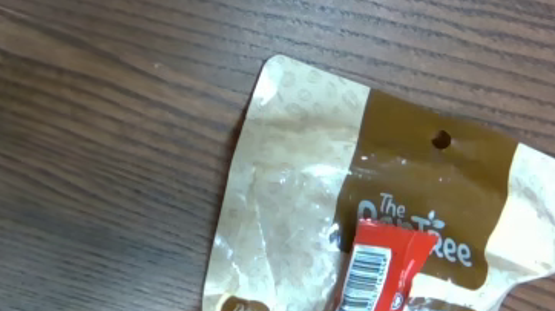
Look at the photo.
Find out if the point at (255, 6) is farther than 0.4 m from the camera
nope
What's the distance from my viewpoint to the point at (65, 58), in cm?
approx. 18.4 cm
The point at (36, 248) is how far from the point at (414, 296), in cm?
approx. 16.0 cm
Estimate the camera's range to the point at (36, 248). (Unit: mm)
approx. 200 mm
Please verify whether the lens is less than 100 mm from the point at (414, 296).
nope
